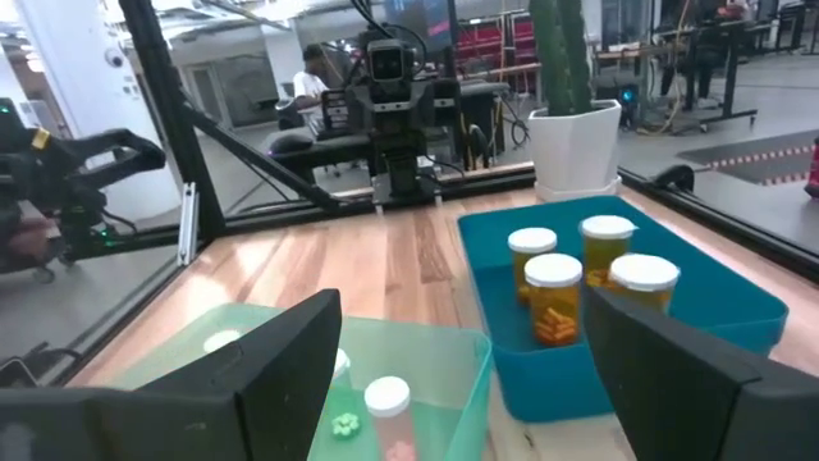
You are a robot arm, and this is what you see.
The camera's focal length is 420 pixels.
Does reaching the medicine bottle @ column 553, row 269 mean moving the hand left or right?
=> right
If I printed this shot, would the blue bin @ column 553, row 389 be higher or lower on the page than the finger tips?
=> lower
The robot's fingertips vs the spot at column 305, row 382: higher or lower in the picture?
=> higher
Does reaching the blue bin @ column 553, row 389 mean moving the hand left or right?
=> right
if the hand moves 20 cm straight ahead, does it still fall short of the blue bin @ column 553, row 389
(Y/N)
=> N
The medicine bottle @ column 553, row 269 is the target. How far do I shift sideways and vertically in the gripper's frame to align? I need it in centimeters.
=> 10.1 cm right / 8.8 cm down
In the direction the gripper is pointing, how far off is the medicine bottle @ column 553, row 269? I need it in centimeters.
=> 21.1 cm
